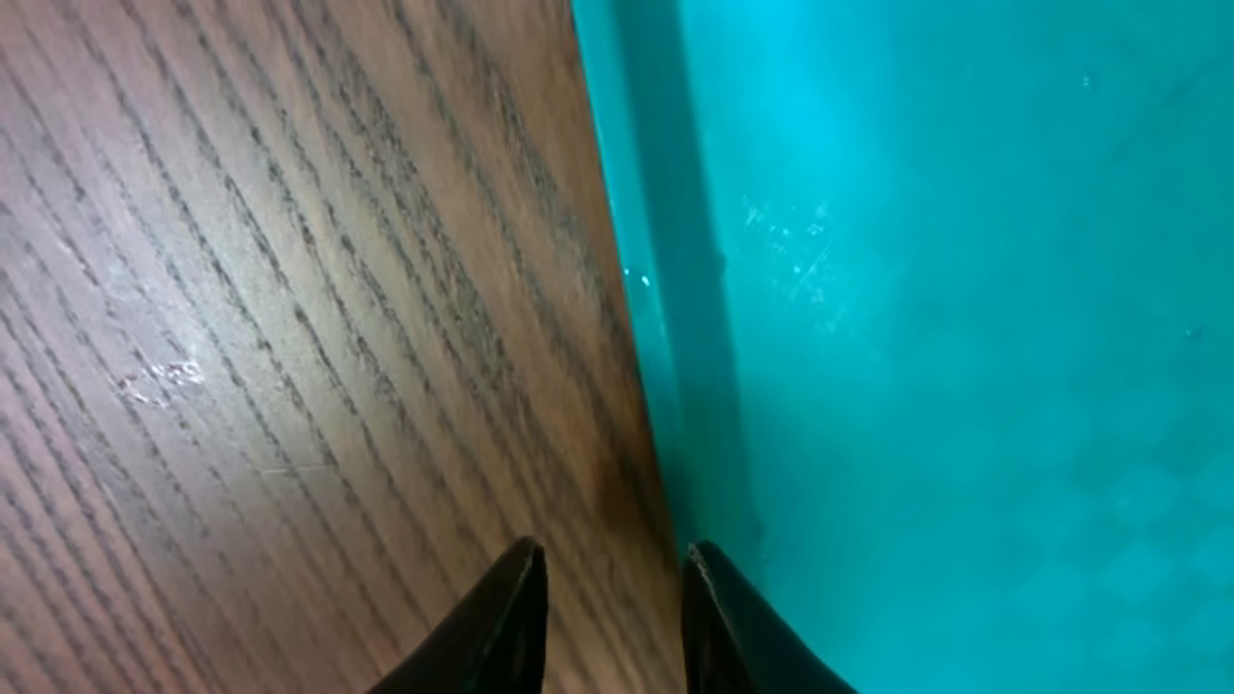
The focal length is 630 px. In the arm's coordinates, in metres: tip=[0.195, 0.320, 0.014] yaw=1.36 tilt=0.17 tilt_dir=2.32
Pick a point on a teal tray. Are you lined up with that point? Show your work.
Teal tray: at (918, 180)
Where the gripper would land: (600, 504)
Gap right in the image ~ 0.051 m
Gap up in the image ~ 0.057 m
Image right, in the arm's axes = (cos(yaw), sin(yaw)) = (cos(1.36), sin(1.36)) = (0.209, 0.978)
Image up, in the arm's axes = (-sin(yaw), cos(yaw)) = (-0.978, 0.209)
Move = gap right * image right + gap up * image up = 0.051 * (0.209, 0.978) + 0.057 * (-0.978, 0.209) = (-0.045, 0.062) m
Target = tip + move = (0.195, 0.320) + (-0.045, 0.062) = (0.150, 0.382) m
Length of the move = sqrt((-0.045)**2 + 0.062**2) = 0.077 m
Lined up (within 0.02 m)? 0.077 >= 0.02, so no
